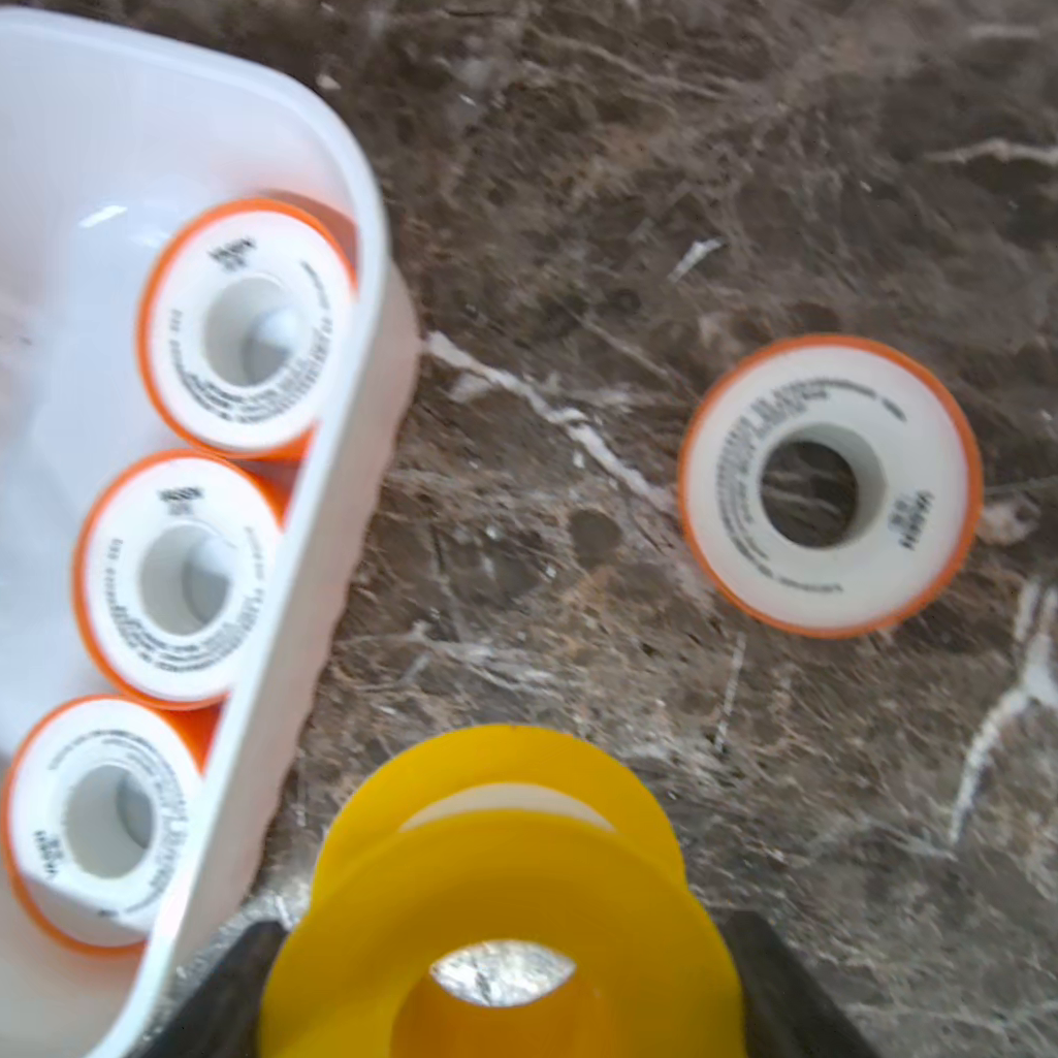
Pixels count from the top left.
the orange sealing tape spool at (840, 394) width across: 0.073 m
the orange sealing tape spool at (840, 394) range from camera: 0.178 m
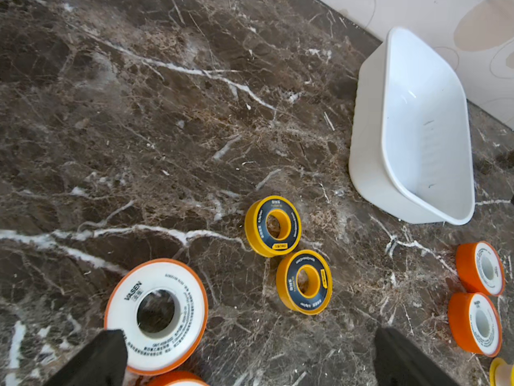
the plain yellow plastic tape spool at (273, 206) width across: 0.058 m
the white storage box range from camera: 0.425 m
